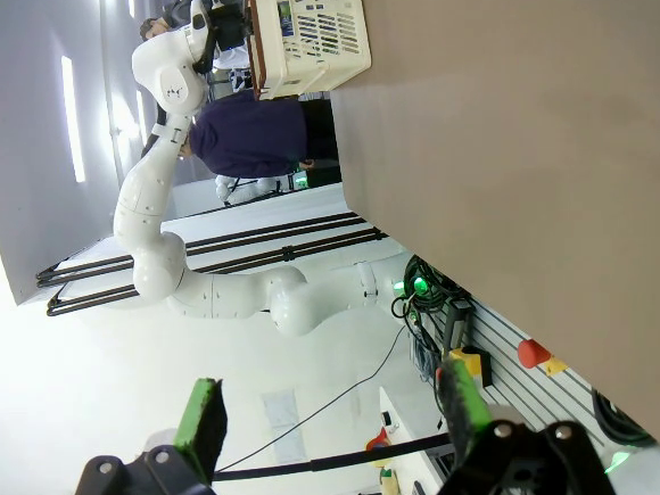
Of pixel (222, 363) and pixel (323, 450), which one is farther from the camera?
pixel (323, 450)
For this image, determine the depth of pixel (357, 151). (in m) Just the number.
0.952
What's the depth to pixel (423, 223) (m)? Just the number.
0.646
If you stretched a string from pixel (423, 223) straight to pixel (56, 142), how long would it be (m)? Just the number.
2.873
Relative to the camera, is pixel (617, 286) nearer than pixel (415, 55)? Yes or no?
yes
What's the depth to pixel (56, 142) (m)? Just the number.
2.437
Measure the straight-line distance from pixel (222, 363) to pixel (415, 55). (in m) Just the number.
1.848
